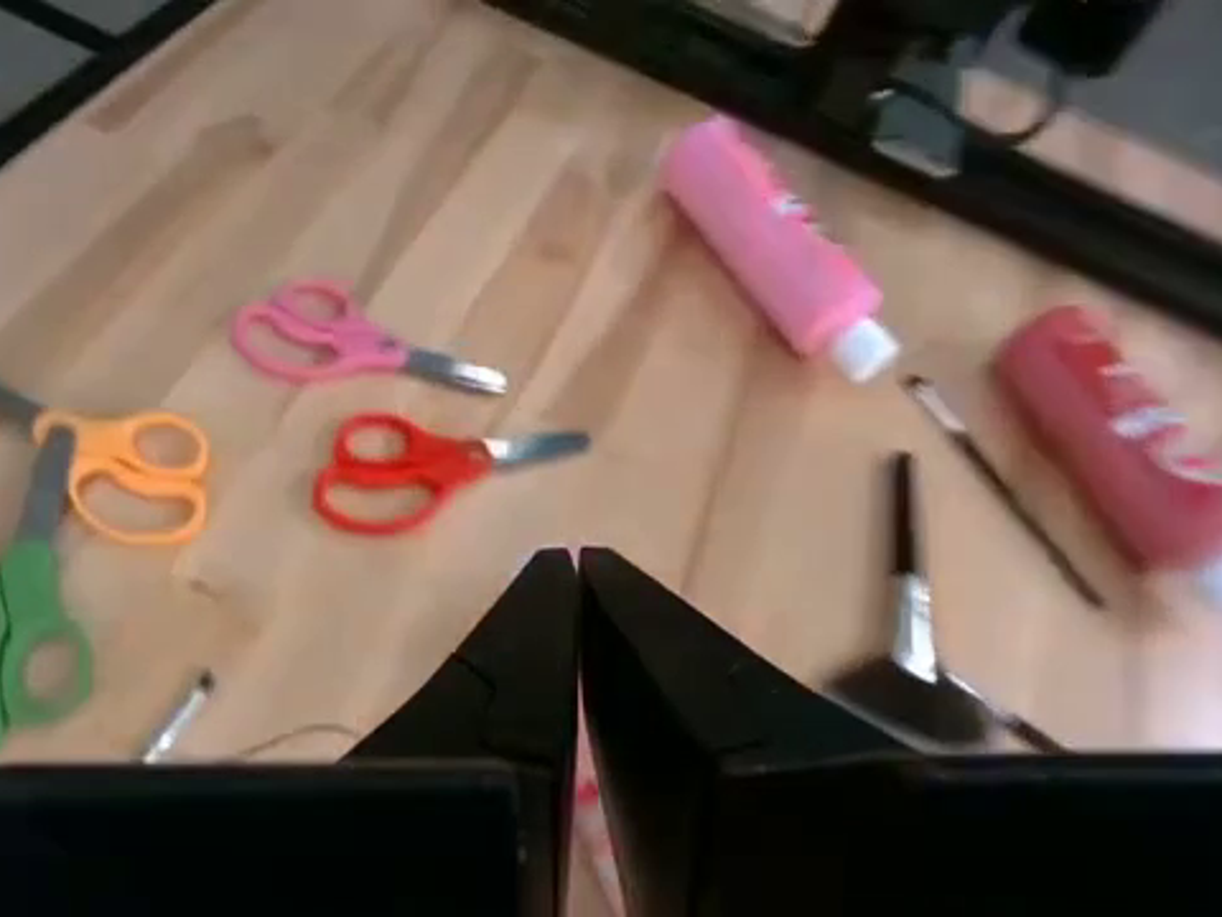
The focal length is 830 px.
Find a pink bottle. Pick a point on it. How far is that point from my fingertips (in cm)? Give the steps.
Where the fingertips would meet: pixel (593, 595), depth ≈ 10.9 cm
Pink bottle: pixel (798, 271), depth ≈ 41.5 cm
Ahead = object depth − fingertip depth = 41.5 − 10.9 = 30.6 cm
Right of the fingertips ≈ 13.2 cm
Down from the fingertips ≈ -11.0 cm
Total distance = √(ahead² + right² + down²) = √(30.6² + 13.2² + (-11.0)²) = 35.1 cm
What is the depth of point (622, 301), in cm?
43.2
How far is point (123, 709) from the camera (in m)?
0.288
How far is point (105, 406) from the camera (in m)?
0.344
